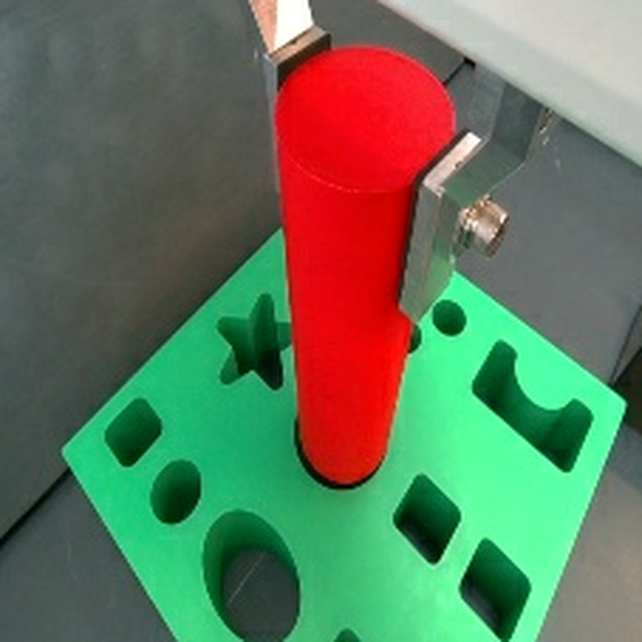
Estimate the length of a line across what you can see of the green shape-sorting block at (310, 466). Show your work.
Real size ≈ 24.7 cm
Edges: (120, 393), (564, 565)
Size in pixels = √((564 - 120)² + (565 - 393)²) = 476 px
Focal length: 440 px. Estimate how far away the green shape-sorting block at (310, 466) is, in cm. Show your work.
Distance = focal length × real size / size in pixels = 440 × 24.7 / 476 = 22.8 cm
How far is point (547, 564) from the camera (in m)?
0.214
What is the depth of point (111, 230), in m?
0.298
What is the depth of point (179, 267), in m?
0.329
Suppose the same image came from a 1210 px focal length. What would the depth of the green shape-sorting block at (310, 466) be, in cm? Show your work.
Distance = focal length × real size / size in pixels = 1210 × 24.7 / 476 = 62.8 cm
